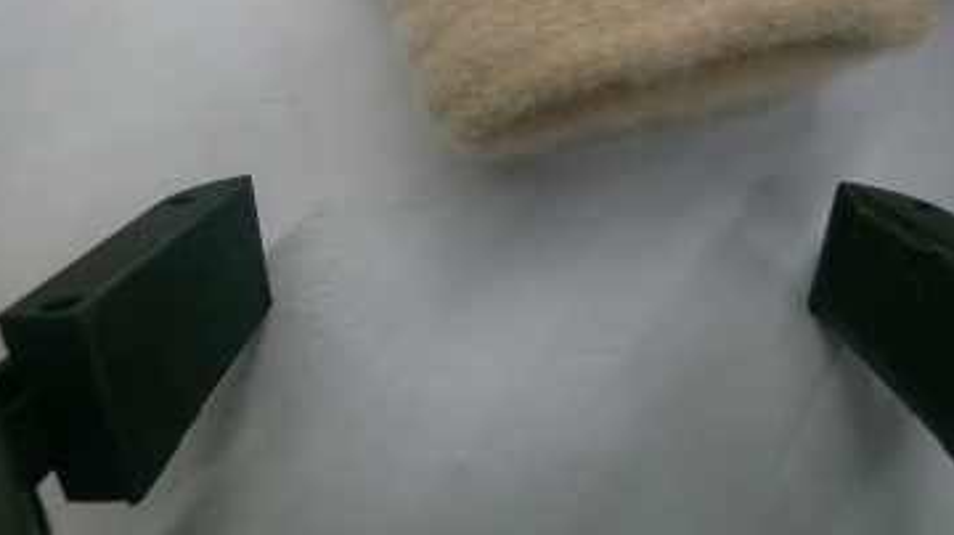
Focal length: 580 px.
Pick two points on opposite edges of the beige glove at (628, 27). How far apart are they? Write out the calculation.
Physical span: about 7.5 cm
Edges: (401, 27), (926, 27)
Span in the image = 926 - 401 = 525 px
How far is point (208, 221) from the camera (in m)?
0.074
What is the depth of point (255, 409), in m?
0.090
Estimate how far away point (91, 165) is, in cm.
10.6
